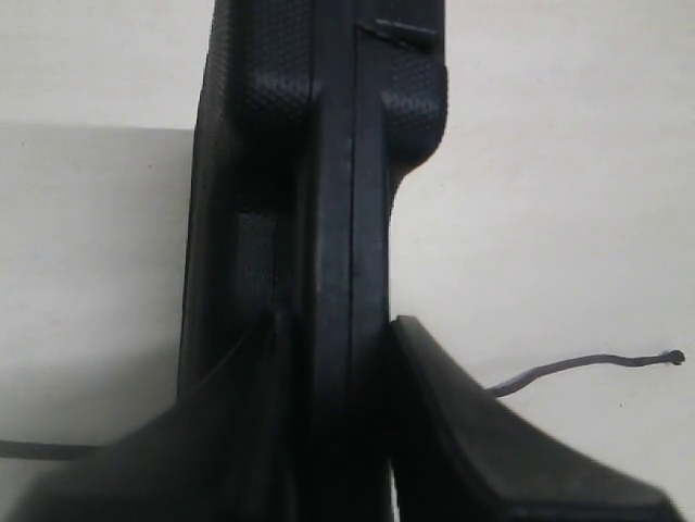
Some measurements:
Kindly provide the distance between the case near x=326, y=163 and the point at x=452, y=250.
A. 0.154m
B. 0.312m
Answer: B
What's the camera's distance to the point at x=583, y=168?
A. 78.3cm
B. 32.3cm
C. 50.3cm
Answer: C
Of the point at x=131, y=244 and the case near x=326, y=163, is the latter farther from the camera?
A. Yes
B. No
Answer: B
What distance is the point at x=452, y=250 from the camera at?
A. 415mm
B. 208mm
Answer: A
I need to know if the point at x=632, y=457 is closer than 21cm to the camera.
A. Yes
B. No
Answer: B
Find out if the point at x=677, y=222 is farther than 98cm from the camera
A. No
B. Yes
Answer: A
